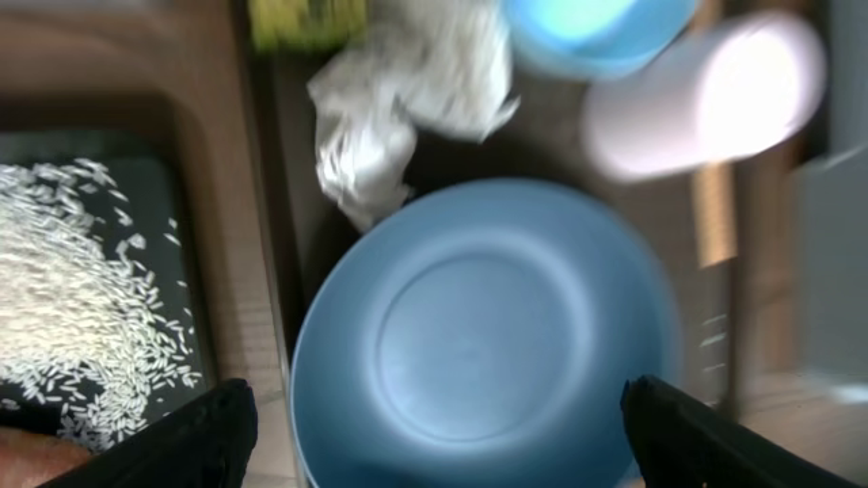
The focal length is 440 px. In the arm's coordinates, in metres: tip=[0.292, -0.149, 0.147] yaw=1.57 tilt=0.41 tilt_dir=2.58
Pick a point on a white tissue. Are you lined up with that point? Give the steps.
White tissue: pixel (426, 75)
Going straight down, the gripper lands at: (374, 280)
Error right in the image ≈ 0.024 m
Error up in the image ≈ 0.101 m
Image right, in the arm's axes = (cos(yaw), sin(yaw)) = (cos(1.57), sin(1.57)) = (0.001, 1.000)
Image up, in the arm's axes = (-sin(yaw), cos(yaw)) = (-1.000, 0.001)
Move = error right × image right + error up × image up = 0.024 × (0.001, 1.000) + 0.101 × (-1.000, 0.001) = (-0.101, 0.024) m
Goal = tip + move = (0.292, -0.149) + (-0.101, 0.024) = (0.191, -0.125) m
Length of the move = √((-0.101)² + 0.024²) = 0.104 m
Lined up (within 0.02 m)? 0.104 ≥ 0.02, so no
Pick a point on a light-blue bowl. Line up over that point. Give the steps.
Light-blue bowl: pixel (610, 46)
Going straight down, the gripper lands at: (374, 280)
Error right in the image ≈ 0.113 m
Error up in the image ≈ 0.117 m
Image right, in the arm's axes = (cos(yaw), sin(yaw)) = (cos(1.57), sin(1.57)) = (0.001, 1.000)
Image up, in the arm's axes = (-sin(yaw), cos(yaw)) = (-1.000, 0.001)
Move = error right × image right + error up × image up = 0.113 × (0.001, 1.000) + 0.117 × (-1.000, 0.001) = (-0.117, 0.113) m
Goal = tip + move = (0.292, -0.149) + (-0.117, 0.113) = (0.175, -0.036) m
Length of the move = √((-0.117)² + 0.113²) = 0.163 m
Lined up before moving (within 0.02 m)? 0.163 ≥ 0.02, so no
